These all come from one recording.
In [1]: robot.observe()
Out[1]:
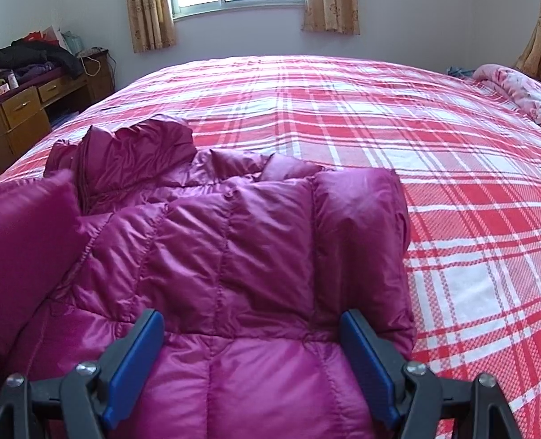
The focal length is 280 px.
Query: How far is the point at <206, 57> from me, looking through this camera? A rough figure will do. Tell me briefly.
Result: The depth is 1714 mm.
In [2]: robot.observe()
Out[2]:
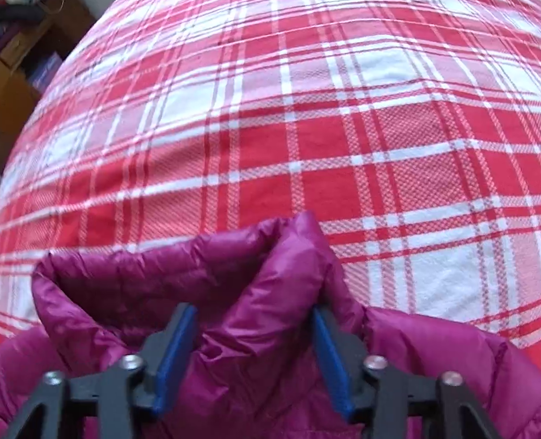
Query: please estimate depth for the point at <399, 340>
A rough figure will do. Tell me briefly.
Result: Depth: 97 mm.
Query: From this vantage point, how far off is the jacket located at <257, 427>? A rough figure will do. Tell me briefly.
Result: Depth: 94 mm.
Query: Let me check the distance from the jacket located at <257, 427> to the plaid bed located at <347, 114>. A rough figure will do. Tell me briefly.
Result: Roughly 181 mm in a straight line.
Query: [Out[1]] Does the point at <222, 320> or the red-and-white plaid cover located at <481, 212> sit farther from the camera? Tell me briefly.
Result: The red-and-white plaid cover located at <481, 212> is further away.
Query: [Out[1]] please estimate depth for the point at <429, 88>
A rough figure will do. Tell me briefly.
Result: That's 571 mm.
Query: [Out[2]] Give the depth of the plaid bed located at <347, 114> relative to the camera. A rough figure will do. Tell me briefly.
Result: That's 165 mm.
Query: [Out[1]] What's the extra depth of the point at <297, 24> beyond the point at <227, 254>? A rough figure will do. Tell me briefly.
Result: 1408 mm behind.
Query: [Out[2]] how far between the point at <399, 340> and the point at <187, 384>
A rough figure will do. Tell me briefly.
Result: My estimate is 85 mm.
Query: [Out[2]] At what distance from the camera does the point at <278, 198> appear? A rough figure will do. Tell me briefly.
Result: 154 mm.
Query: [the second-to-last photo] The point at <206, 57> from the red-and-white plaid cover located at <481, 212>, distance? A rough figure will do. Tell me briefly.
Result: I get 2021 mm.
